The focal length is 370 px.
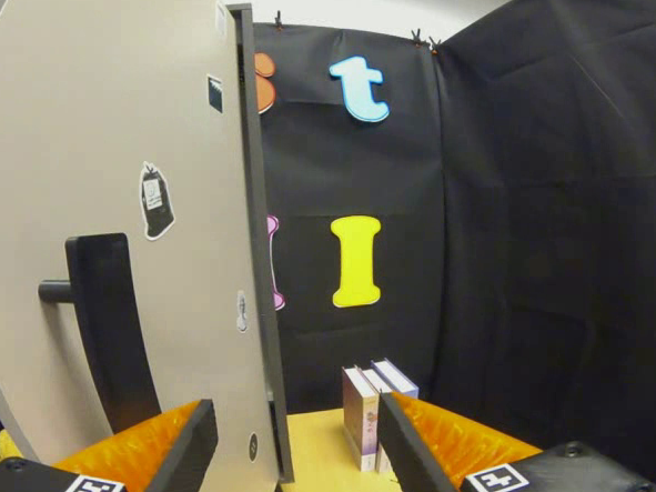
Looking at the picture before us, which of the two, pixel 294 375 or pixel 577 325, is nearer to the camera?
pixel 577 325

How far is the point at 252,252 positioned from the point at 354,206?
0.67 m

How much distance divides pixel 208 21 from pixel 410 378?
3.992 ft

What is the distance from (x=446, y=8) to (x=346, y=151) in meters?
0.99

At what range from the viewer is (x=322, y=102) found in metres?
0.98

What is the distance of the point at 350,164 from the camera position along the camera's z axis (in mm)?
1021

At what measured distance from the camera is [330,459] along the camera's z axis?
2.127ft

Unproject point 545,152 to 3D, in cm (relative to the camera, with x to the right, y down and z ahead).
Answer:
(53.8, -24.9, 72.5)

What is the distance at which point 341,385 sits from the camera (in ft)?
3.50

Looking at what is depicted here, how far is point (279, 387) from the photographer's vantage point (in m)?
0.43

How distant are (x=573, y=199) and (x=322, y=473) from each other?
0.85 m

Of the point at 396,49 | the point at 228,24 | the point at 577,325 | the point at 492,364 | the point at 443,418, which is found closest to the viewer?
the point at 443,418

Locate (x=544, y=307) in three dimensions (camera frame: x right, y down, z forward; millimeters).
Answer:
(537, 168, 749)

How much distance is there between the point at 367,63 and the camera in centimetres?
103.1

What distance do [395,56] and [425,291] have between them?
0.91m

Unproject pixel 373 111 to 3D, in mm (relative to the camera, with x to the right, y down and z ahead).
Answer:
(151, -470, 1032)

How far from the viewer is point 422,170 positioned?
1.09m

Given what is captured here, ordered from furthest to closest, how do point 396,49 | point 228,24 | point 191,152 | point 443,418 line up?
point 396,49 > point 228,24 > point 191,152 > point 443,418

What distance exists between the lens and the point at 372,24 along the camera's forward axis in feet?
3.49

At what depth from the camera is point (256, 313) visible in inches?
15.99

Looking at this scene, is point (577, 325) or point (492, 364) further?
point (492, 364)

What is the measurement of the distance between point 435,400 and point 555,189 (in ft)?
2.91
